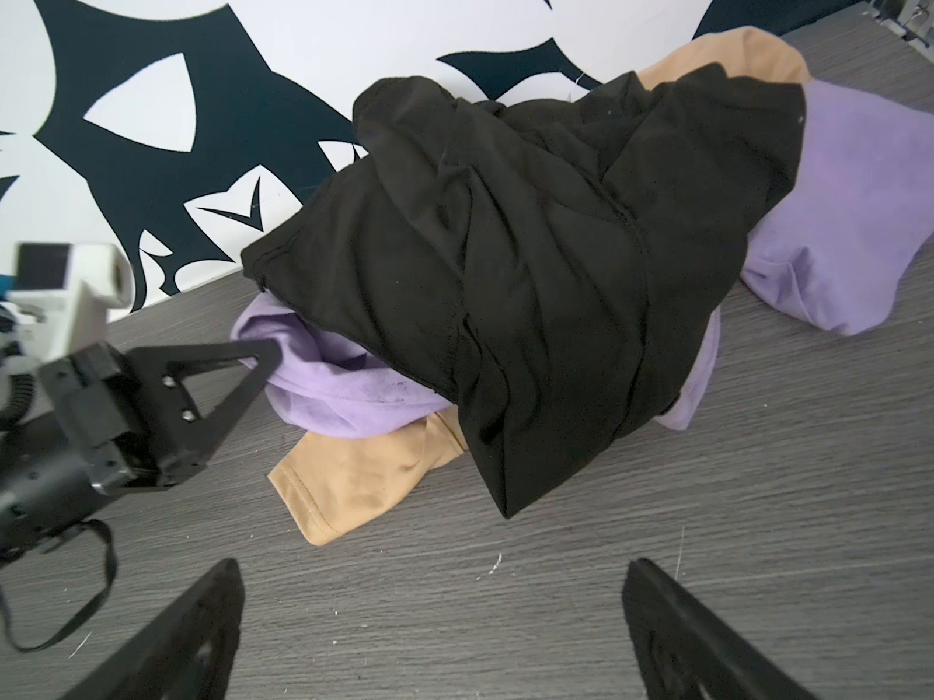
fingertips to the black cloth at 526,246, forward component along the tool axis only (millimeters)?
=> 144 mm.
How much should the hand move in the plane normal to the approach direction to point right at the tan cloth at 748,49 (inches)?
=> 8.3 in right; 5.5 in up.
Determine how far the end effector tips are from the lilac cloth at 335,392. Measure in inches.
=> 6.4 in.
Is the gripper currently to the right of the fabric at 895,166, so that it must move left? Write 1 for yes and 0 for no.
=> 0
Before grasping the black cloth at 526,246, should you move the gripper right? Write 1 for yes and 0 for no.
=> 1
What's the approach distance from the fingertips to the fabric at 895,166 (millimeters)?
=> 173 mm.
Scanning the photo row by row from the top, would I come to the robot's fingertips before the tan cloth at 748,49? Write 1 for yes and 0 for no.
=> 0.
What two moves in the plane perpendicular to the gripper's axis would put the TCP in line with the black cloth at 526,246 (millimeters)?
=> 48 mm right; 42 mm up.
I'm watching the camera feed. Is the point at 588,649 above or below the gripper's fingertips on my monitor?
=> Below.
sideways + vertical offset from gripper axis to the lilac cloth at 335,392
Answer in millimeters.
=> 61 mm left; 41 mm down.
